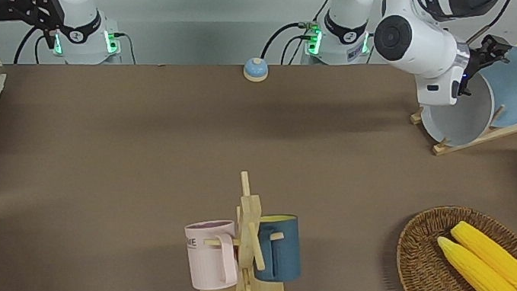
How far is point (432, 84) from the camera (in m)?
0.85
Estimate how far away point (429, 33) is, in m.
0.75
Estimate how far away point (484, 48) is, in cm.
88.0
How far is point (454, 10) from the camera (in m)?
0.74
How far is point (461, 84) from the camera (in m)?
0.94
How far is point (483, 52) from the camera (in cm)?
88.8
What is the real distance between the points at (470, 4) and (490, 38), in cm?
20.4
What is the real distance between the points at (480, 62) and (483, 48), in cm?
3.0
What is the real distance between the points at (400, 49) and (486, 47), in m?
0.25
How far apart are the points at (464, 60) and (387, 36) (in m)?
0.17
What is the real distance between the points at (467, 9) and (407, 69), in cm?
12.5
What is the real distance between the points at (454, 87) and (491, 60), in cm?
13.6
